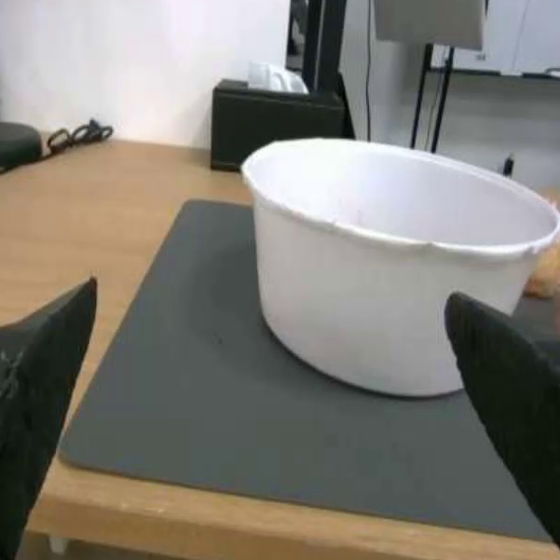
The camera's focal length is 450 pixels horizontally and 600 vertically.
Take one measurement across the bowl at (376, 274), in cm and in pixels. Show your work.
Real span ≈ 21.2 cm
Opposite edges: (343, 380), (417, 151)
Apparent span = √((417 - 343)² + (380 - 151)²) = 241 px
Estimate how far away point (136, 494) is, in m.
0.25
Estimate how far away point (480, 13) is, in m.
1.52
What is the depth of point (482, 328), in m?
0.11
